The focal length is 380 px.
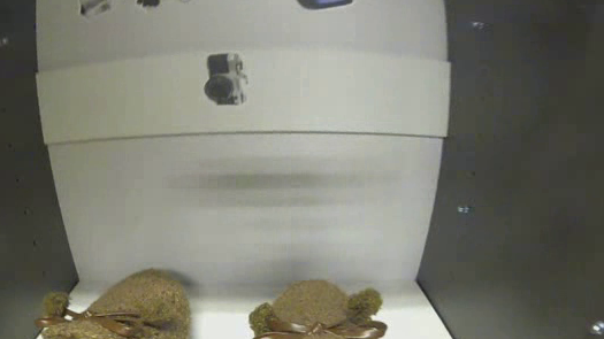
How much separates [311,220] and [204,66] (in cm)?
17.1

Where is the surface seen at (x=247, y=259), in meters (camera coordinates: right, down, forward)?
(-0.048, 0.092, 0.327)

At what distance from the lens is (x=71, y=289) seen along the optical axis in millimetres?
298

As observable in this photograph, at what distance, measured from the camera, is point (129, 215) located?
0.30 m

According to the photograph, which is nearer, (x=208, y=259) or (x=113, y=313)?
(x=113, y=313)

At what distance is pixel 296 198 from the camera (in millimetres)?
316

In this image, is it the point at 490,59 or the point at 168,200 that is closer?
the point at 490,59

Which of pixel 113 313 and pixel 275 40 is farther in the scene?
pixel 275 40

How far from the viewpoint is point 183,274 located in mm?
325

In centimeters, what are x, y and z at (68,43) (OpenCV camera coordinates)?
(-18.4, -13.2, 25.6)

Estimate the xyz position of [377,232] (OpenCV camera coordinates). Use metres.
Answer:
(0.070, 0.063, 0.334)

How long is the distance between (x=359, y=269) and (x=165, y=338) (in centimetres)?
20.4

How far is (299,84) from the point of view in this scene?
29.1 centimetres

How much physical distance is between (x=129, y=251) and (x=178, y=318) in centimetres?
12.3

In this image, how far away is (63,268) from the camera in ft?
0.95

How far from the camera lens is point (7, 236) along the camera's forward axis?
212mm

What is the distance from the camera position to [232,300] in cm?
31.9

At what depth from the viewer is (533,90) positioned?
0.630 feet

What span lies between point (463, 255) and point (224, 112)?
22.8 cm

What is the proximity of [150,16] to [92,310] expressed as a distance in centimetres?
25.4

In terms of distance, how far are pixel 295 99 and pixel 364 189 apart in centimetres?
10.3
